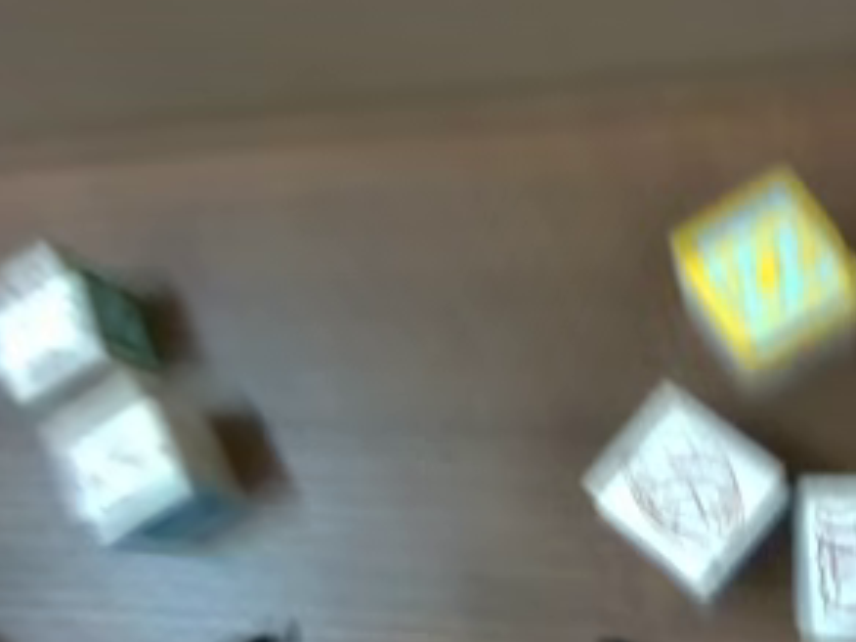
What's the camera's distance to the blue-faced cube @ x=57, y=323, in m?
0.26 m

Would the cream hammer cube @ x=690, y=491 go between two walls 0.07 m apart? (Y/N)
Y

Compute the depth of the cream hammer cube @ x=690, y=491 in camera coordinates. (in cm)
20 cm

